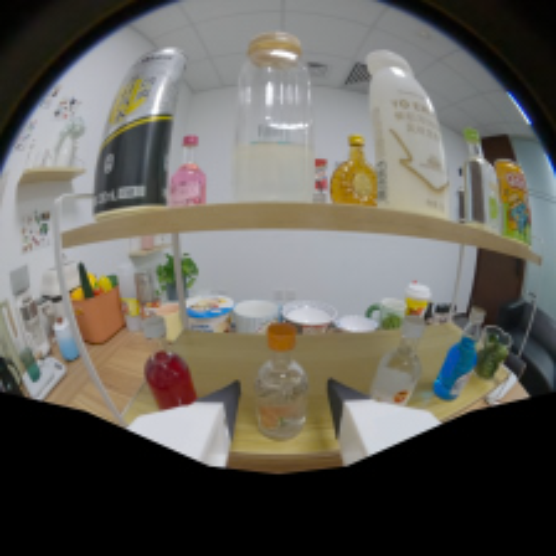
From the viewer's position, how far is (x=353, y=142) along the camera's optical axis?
0.189 meters

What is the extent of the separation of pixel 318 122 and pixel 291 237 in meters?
1.166

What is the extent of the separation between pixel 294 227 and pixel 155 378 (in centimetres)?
14.1

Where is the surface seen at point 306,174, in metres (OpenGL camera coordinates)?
(0.014, 0.052, -0.098)

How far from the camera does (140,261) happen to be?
1.225 meters

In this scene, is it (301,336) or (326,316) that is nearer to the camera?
(301,336)

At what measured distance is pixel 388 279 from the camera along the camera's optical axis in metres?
2.014

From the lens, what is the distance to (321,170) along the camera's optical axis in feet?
5.713

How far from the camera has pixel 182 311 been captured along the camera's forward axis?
0.308m

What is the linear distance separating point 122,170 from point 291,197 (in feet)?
0.317

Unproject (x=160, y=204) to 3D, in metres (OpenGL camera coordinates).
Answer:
(-0.072, 0.046, -0.112)

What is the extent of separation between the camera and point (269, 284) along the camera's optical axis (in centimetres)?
203.5

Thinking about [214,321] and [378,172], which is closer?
[378,172]

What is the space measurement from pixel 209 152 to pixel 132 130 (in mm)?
2037

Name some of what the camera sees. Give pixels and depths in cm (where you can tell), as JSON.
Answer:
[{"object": "blue bottle", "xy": [455, 368]}, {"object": "large glass jar", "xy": [274, 122]}, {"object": "small clear bottle", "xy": [281, 395]}, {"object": "amber bottle", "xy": [353, 174], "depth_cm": 19.4}, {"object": "wooden counter", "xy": [112, 363], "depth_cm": 40.7}, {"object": "white jug", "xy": [405, 130], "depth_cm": 8.5}]

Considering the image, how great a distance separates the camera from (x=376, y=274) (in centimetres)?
199.9

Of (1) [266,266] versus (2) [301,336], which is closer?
(2) [301,336]

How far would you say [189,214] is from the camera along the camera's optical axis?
79 millimetres
